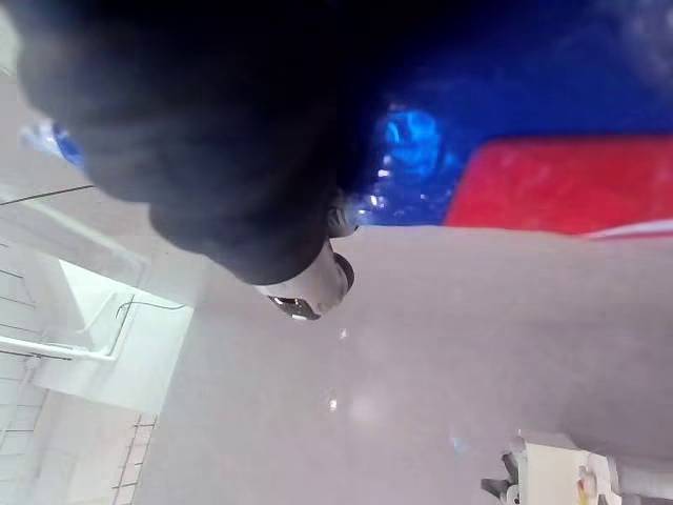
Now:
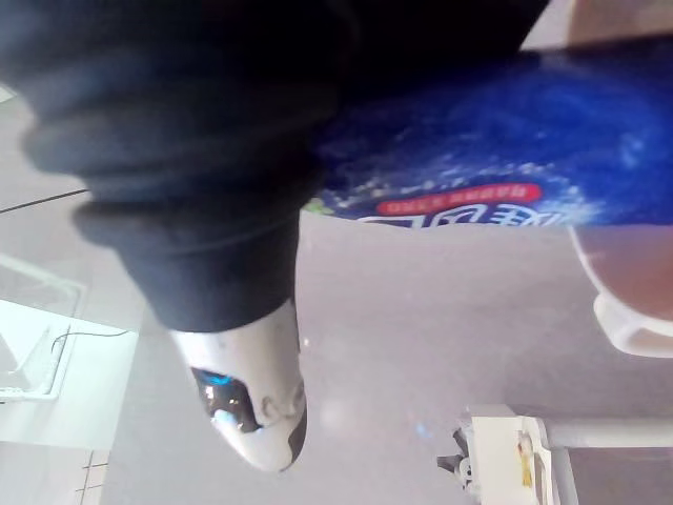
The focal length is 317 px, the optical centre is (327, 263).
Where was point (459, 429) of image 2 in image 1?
[509, 453]
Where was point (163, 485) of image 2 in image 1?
[203, 455]
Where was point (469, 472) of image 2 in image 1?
[517, 501]
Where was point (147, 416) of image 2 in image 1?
[194, 388]
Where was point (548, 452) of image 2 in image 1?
[618, 498]
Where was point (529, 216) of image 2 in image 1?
moved
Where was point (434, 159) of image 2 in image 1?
moved
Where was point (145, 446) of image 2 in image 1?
[190, 416]
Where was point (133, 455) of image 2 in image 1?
[178, 422]
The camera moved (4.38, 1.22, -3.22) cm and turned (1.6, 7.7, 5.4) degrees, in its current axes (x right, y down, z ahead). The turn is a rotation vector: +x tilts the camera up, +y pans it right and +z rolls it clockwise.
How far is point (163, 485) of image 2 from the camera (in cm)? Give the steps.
Same point in image 1: (203, 455)
Lens distortion: small
With the camera's turn undone = (203, 455) rotated by (-1.6, -7.7, -5.4) degrees = (169, 494)
Parallax in y = 494 - 485 = 9 px, too small to triangulate
Estimated depth: about 134.3 cm
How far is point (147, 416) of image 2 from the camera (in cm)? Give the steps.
Same point in image 1: (194, 388)
Lens distortion: small
With the camera's turn undone = (194, 388) rotated by (-1.6, -7.7, -5.4) degrees = (153, 422)
Parallax in x = 153 - 147 = 6 px, too small to triangulate
Estimated depth: about 143.6 cm
